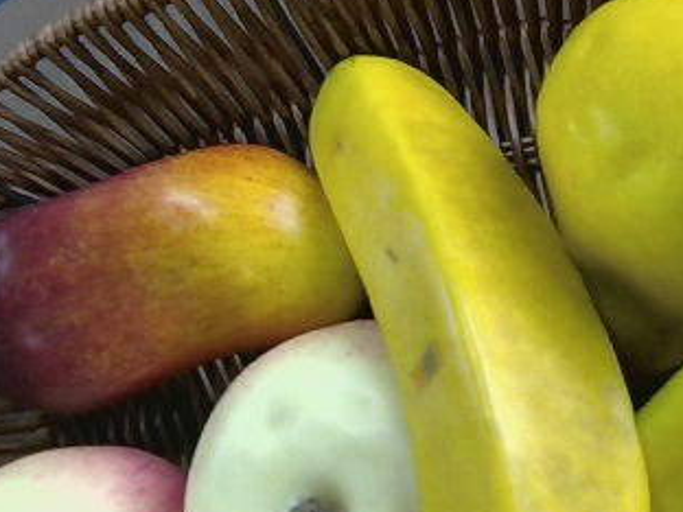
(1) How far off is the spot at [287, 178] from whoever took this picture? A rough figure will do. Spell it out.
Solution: twenty-four centimetres
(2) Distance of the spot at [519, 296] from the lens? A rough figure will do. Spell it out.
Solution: eighteen centimetres
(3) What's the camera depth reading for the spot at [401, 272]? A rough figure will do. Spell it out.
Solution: nineteen centimetres
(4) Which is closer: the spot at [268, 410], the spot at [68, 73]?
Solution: the spot at [268, 410]
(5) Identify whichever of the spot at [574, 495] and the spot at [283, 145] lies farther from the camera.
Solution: the spot at [283, 145]
